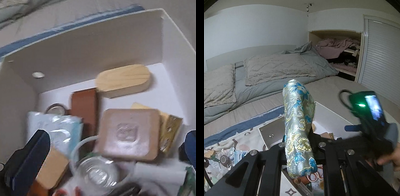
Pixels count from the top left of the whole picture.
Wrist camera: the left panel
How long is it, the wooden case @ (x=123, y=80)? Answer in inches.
3.5 in
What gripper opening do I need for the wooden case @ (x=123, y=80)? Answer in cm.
4.5 cm
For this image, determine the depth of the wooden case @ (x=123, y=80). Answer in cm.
26.1 cm
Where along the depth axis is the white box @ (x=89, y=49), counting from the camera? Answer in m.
0.247 m
